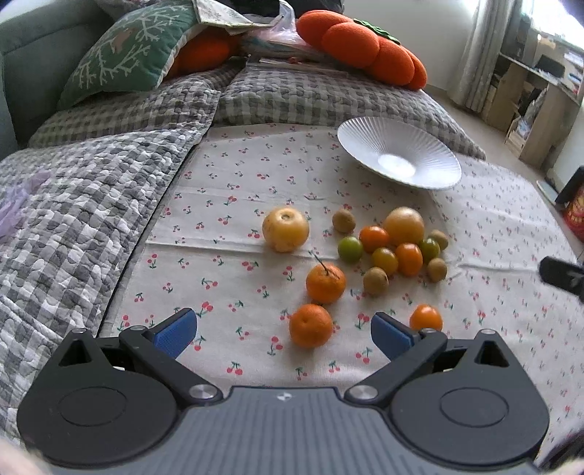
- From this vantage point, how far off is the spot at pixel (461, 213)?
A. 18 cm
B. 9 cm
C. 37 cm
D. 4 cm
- C
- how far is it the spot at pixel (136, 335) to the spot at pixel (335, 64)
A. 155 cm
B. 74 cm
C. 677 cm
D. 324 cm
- B
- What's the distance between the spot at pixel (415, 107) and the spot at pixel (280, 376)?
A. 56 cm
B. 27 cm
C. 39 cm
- A
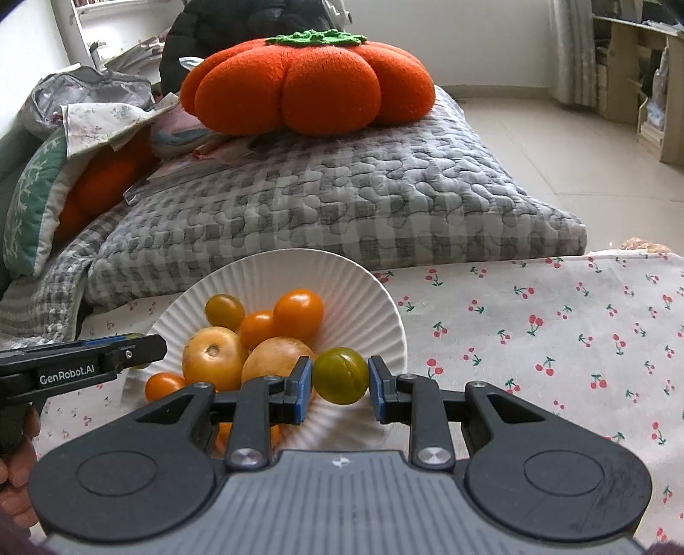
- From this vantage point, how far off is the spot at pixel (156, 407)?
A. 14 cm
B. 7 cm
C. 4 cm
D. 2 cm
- B
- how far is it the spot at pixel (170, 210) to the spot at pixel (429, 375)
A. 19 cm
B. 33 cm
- B
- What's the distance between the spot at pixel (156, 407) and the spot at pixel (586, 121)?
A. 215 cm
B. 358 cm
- A
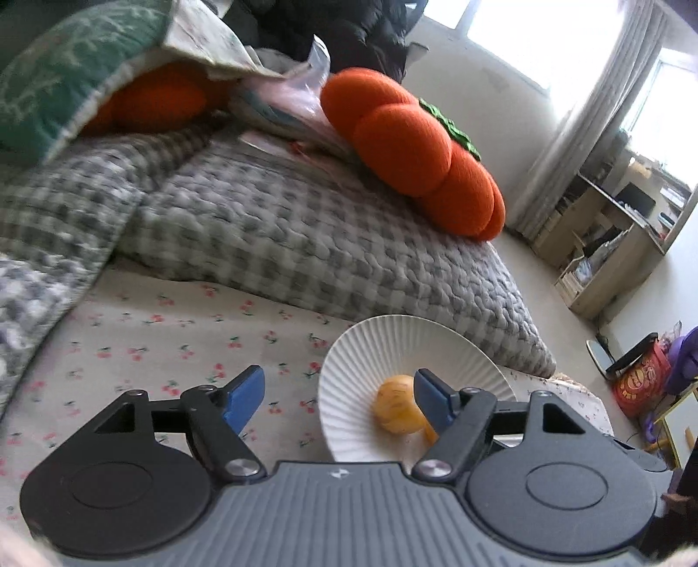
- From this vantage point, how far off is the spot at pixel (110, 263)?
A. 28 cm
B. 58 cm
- A
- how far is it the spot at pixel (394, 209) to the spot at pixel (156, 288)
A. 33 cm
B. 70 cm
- A
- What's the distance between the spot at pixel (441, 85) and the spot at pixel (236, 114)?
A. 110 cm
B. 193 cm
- B
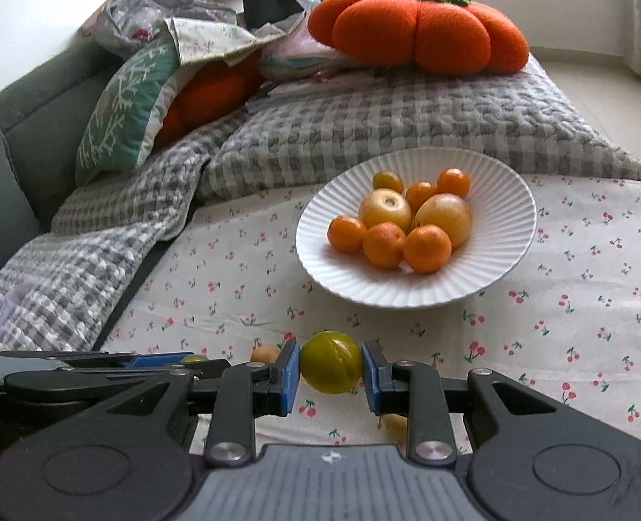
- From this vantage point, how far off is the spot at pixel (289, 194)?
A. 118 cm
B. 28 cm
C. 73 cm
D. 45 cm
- D
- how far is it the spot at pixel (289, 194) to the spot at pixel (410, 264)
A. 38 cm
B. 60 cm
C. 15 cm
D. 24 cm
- D
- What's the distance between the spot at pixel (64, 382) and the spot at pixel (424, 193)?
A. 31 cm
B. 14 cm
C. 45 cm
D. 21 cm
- A
